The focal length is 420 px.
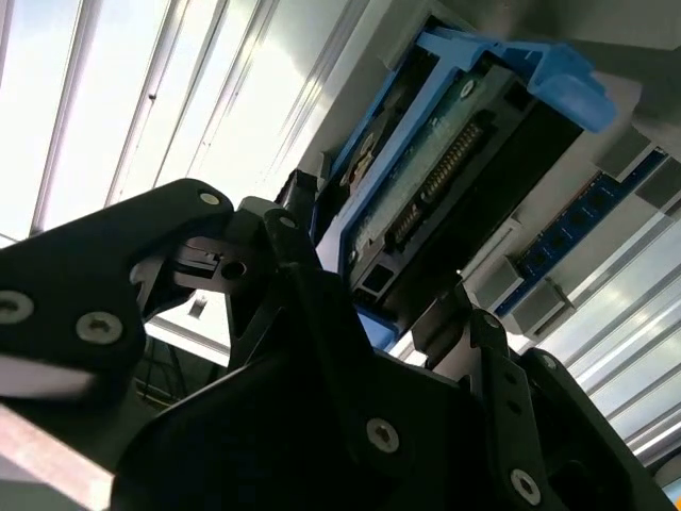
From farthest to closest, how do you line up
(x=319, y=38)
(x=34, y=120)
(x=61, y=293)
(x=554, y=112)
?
(x=34, y=120)
(x=319, y=38)
(x=554, y=112)
(x=61, y=293)

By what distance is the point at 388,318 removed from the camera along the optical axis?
0.119 metres

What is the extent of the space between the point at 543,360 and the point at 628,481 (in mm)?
35

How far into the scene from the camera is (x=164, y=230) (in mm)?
86

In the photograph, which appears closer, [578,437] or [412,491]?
[412,491]

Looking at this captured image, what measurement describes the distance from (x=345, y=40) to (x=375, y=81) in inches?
1.03

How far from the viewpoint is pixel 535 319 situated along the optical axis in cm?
28.3

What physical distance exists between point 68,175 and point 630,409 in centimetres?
47.9

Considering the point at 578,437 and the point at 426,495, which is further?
the point at 578,437

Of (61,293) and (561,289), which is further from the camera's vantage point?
(561,289)

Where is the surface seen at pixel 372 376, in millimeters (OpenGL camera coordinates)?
(6, -22, -74)

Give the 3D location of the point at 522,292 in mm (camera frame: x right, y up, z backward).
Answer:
(116, -24, -266)

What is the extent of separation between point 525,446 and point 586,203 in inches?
8.56

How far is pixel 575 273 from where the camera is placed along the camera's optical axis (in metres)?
0.288

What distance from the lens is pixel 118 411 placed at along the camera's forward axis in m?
0.062

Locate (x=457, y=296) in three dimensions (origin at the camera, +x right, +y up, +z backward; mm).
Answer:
(36, -13, -128)

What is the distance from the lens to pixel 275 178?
0.266 metres

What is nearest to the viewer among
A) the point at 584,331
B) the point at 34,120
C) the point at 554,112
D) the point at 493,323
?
the point at 554,112

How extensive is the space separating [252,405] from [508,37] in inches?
8.79

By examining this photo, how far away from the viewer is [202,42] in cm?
22.6

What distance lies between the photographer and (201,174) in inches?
10.45

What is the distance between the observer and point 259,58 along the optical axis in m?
0.230

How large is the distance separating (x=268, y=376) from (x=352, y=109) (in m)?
0.193
